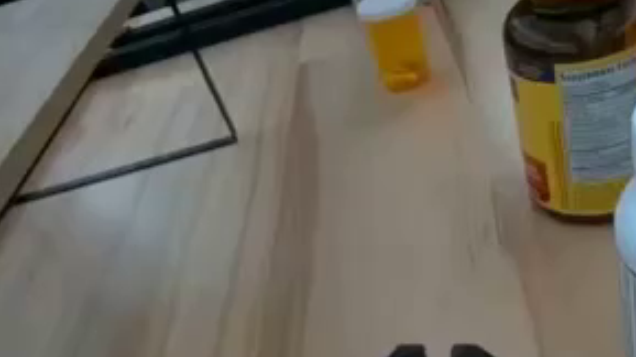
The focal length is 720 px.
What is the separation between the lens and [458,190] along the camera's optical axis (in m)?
0.436

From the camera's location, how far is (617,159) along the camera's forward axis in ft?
1.129

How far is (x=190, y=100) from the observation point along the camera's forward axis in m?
0.700

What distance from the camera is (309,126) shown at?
57.2 centimetres

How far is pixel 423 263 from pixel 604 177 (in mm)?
106

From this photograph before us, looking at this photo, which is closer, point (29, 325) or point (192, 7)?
point (29, 325)

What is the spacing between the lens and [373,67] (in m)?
0.626

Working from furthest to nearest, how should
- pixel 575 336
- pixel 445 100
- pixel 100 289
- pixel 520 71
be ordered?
pixel 445 100 → pixel 100 289 → pixel 520 71 → pixel 575 336

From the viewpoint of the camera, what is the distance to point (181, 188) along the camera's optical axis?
559mm

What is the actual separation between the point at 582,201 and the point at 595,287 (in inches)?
1.93

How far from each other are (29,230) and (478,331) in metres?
0.395

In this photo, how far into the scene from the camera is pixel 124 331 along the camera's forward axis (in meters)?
0.432

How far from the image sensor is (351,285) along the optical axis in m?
0.396

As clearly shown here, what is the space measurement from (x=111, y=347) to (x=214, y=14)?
1.698ft

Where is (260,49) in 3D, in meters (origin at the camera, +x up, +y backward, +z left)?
(0.129, -0.752, 0.056)

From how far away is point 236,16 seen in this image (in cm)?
80.9

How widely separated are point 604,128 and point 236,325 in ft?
0.727

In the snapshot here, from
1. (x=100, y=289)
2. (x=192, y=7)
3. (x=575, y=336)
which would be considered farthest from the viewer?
(x=192, y=7)

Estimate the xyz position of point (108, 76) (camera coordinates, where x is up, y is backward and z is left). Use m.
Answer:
(0.111, -0.835, 0.230)

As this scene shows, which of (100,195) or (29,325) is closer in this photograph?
(29,325)

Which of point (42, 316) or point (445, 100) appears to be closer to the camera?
point (42, 316)

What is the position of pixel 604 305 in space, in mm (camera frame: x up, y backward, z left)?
(-60, -323, -136)

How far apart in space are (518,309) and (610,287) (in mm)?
46
